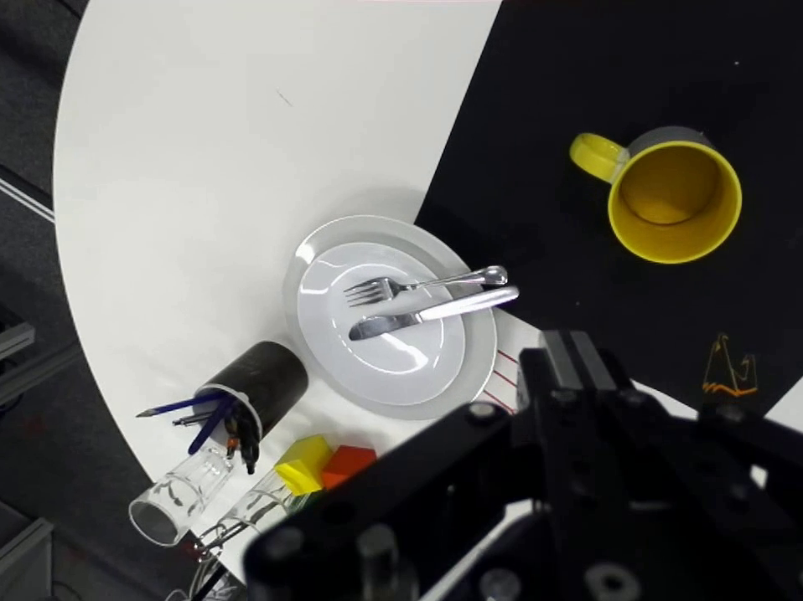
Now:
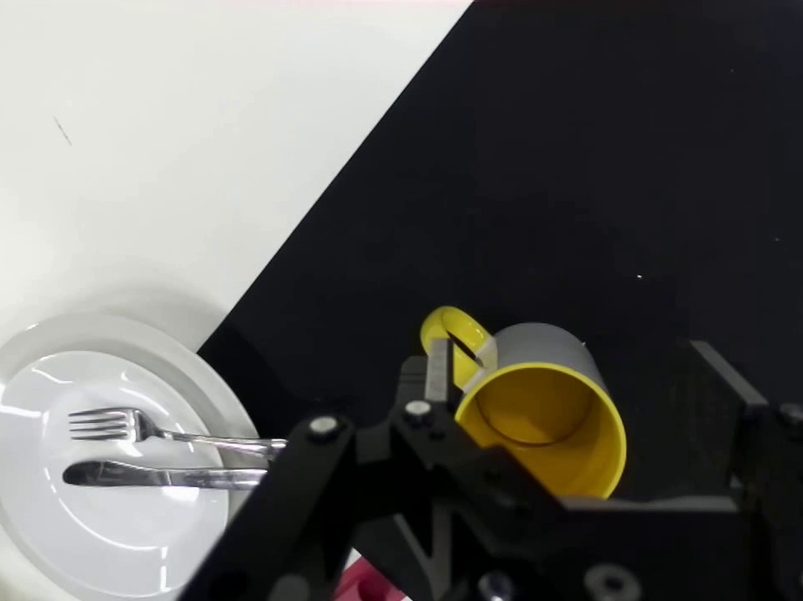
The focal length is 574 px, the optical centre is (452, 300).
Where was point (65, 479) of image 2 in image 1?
[350, 337]
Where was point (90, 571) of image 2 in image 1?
[384, 393]
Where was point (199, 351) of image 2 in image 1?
[416, 222]
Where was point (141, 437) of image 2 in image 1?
[393, 295]
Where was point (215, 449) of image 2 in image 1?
[444, 288]
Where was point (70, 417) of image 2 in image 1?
[345, 292]
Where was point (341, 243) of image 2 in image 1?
[494, 114]
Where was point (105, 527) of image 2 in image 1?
[384, 363]
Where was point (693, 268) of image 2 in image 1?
[782, 41]
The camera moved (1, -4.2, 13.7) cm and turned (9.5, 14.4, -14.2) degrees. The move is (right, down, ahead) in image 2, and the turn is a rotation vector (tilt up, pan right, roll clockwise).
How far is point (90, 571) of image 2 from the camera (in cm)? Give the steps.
Match in image 1: (384, 393)
Lens distortion: small
Without the rotation = (384, 393) rotated by (-9.5, -14.4, 14.2) degrees = (188, 463)
Parallax in y = 463 - 571 = -108 px
Pixels from centre = 463 - 300 = 163 px
Depth = (focal length * move down - pixels from centre * move ahead) / parallax = (574 * (-4.2) - 163 * 13.7) / (-108) = (-2410.8 - 2233.1) / (-108) = -4643.9 / (-108) = 43.0 cm
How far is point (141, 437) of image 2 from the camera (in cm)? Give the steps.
Match in image 1: (393, 295)
Lens distortion: small
Without the rotation = (393, 295) rotated by (-9.5, -14.4, 14.2) degrees = (231, 359)
Parallax in x = 231 - 141 = 90 px
Pixels from centre = 231 - 452 = -221 px
Depth = (focal length * move right - pixels from centre * move ahead) / parallax = (574 * 1 - (-221) * 13.7) / 90 = (574 - (-3027.7)) / 90 = 3601.7 / 90 = 40.0 cm
